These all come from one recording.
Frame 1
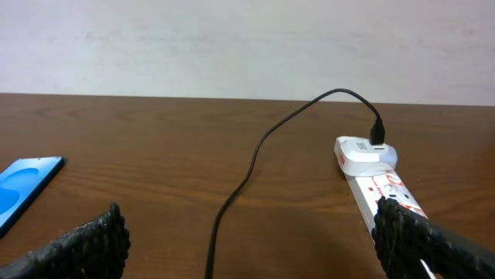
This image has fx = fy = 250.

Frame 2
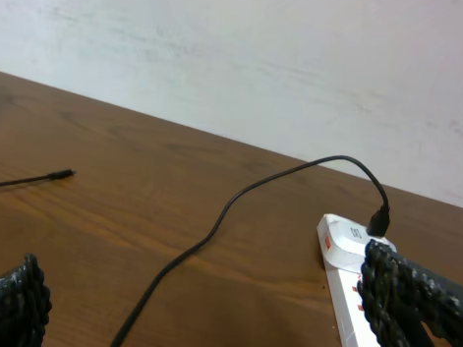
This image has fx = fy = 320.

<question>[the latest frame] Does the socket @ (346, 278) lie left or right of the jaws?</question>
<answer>Right.</answer>
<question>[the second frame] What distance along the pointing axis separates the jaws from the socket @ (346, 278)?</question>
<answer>17.3 cm.</answer>
